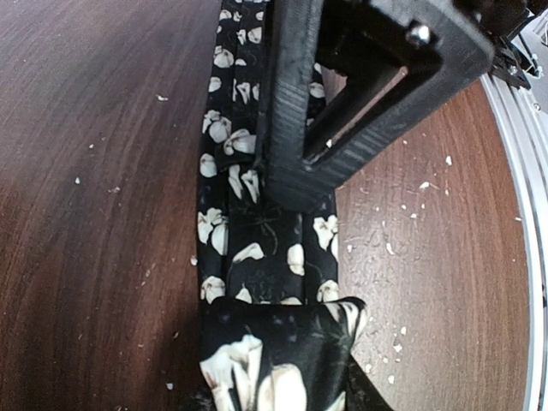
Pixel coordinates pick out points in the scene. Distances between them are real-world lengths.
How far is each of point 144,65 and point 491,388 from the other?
288 millimetres

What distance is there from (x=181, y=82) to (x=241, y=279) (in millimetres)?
123

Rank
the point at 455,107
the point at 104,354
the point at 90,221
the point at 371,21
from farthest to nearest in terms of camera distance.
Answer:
the point at 455,107
the point at 90,221
the point at 104,354
the point at 371,21

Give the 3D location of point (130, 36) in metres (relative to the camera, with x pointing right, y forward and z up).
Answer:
(-0.115, 0.170, 0.135)

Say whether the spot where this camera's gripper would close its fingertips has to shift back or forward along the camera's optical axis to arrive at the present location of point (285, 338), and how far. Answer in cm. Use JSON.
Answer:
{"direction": "back", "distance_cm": 2.2}

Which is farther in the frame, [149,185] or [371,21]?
[149,185]

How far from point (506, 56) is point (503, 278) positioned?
263mm

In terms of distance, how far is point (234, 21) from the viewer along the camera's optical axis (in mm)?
178

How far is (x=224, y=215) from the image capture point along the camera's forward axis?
12.2cm

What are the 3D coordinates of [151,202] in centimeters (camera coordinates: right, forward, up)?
(-6.1, 12.6, 0.6)

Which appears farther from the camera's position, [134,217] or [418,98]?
[134,217]

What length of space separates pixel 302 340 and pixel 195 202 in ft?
0.271

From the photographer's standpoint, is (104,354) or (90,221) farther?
(90,221)

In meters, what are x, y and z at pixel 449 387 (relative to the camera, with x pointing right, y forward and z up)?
(0.084, 0.109, -0.086)

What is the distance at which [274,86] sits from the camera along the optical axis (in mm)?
67

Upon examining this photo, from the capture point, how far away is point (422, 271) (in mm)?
131

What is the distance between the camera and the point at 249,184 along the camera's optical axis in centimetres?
12.5

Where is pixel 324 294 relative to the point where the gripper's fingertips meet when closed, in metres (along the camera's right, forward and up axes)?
(0.017, 0.023, 0.020)

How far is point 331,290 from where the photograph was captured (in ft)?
0.385

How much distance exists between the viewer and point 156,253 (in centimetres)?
11.8

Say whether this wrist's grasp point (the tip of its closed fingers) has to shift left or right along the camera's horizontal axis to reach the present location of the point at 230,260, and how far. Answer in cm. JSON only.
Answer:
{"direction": "left", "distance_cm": 2.1}

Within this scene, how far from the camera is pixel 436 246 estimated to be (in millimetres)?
137

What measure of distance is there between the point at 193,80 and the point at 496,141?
0.740ft

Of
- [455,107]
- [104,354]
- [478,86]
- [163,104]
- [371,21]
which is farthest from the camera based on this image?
[478,86]

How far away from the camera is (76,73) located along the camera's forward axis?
5.98 inches

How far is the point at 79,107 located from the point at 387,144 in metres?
0.175

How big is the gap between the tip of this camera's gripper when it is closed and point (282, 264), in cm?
4.0
